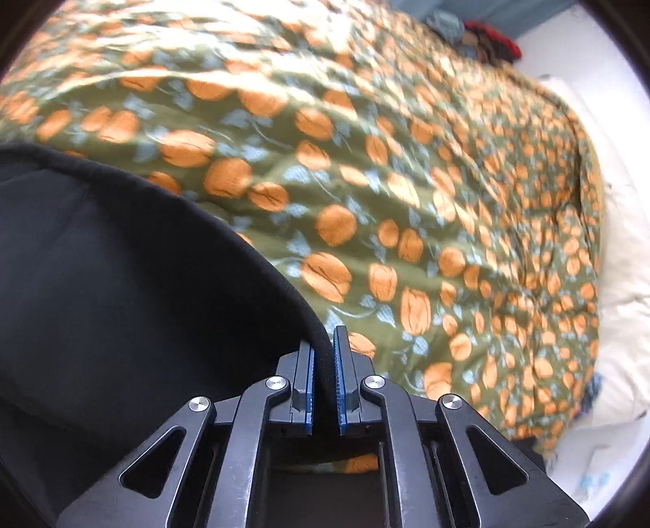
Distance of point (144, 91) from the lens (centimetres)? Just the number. 12.8
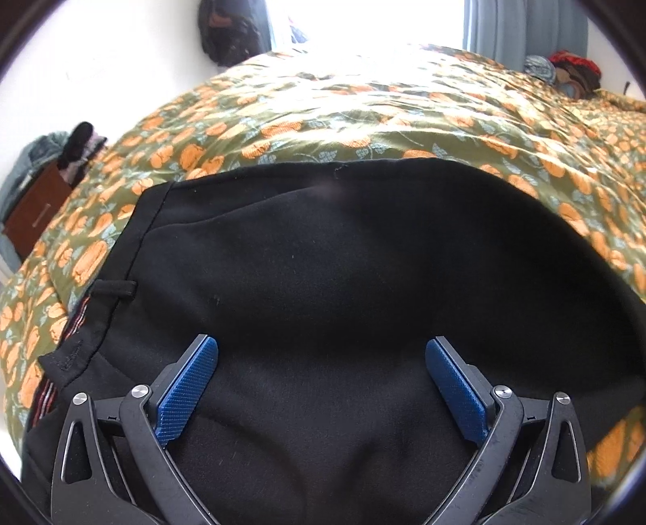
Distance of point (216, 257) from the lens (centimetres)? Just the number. 13.1
